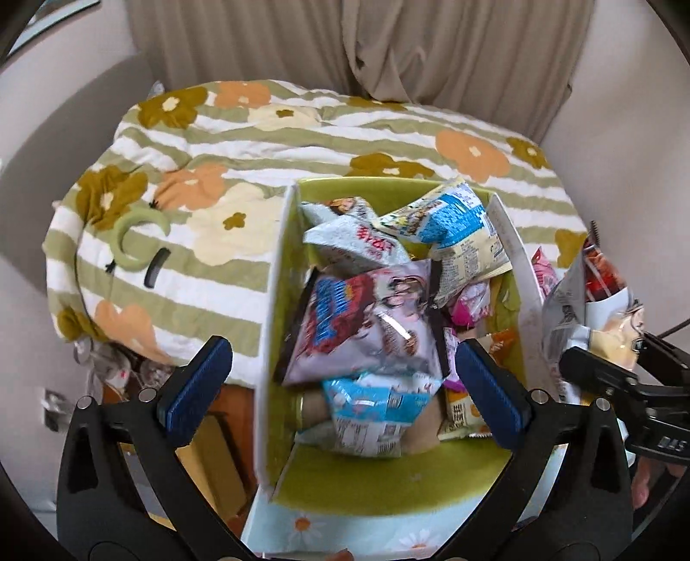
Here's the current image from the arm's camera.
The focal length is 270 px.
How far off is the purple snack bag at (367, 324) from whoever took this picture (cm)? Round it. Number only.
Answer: 18
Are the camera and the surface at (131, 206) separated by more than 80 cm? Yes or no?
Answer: No
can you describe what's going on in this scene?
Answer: a robot gripper is over an open green-lined box holding several packaged snacks, with another gripper at the right holding a shiny packet. behind it is a bed with a striped, flowery cover, and beige curtains hang at the back.
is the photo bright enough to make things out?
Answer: yes, it's lit well enough to see things clearly, though some spots look a bit soft.
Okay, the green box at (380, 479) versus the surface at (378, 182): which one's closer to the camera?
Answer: green box at (380, 479)
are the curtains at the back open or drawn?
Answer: drawn closed
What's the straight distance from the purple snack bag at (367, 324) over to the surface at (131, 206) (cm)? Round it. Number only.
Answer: 71
